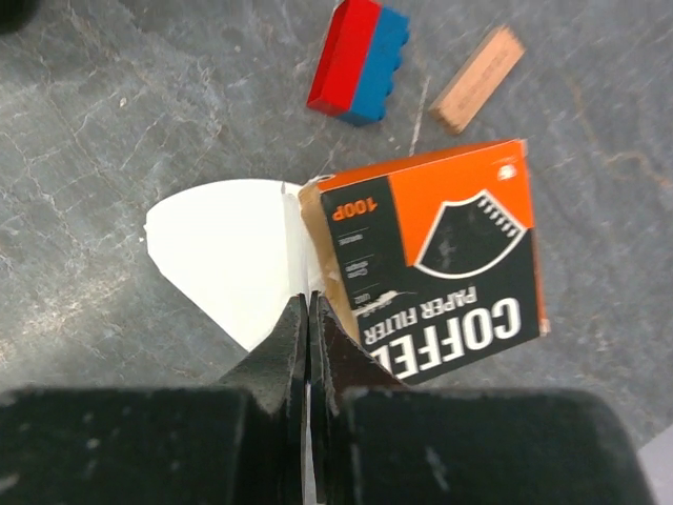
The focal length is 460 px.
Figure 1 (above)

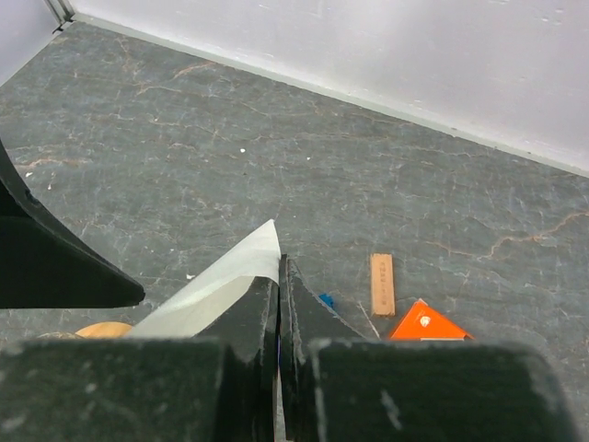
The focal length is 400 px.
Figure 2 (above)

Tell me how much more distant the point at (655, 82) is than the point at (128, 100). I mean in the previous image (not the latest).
around 121mm

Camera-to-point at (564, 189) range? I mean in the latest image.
around 532mm

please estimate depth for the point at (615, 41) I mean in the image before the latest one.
around 358mm

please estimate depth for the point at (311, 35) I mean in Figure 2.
around 588mm

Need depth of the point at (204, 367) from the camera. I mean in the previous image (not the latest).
around 294mm

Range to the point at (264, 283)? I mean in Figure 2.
around 114mm

